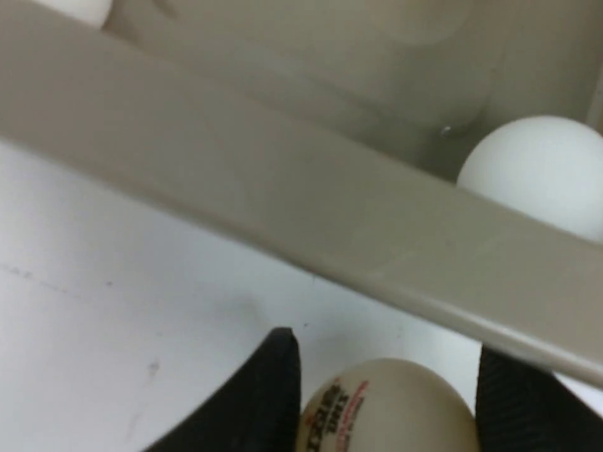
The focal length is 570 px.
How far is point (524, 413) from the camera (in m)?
0.089
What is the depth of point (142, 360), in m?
0.132
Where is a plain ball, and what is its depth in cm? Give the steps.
Location: (387, 407)
Opposite edges: (307, 405), (467, 405)
Span in pixels = 467 − 307 = 160 px
Physical span ≈ 2.9 cm
Distance = focal length × physical span / span in pixels = 570 × 2.9 / 160 = 10.3 cm
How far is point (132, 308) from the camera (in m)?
0.134
